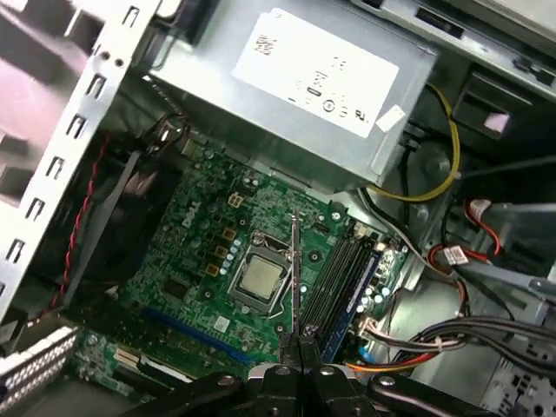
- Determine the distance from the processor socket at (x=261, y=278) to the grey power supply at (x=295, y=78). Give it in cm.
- 19 centimeters or so.
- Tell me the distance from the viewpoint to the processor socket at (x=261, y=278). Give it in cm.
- About 32 centimeters.
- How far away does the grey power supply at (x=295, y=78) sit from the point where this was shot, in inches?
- Roughly 7 inches.
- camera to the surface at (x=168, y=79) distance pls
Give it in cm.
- Maybe 18 centimeters.
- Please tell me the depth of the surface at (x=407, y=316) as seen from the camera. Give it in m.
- Close to 0.34 meters.
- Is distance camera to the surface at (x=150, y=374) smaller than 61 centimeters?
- yes
